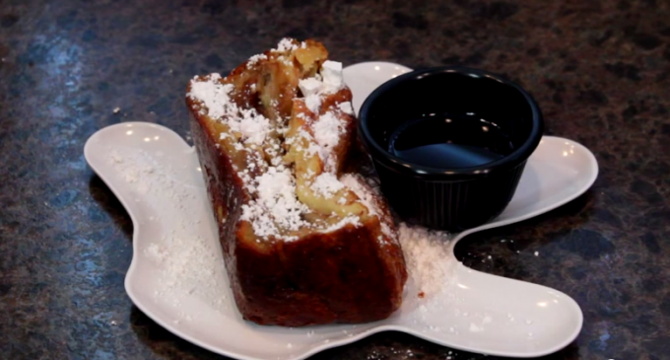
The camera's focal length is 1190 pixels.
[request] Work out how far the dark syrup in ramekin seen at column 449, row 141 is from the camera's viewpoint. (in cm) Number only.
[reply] 48.8
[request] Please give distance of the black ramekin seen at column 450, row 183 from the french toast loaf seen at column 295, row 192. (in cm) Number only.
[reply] 6.0
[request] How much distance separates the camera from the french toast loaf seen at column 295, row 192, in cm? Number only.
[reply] 43.7
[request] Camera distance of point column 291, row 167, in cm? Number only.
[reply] 44.9
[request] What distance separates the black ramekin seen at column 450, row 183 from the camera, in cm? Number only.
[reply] 44.9
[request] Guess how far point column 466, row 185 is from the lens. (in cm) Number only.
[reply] 45.0
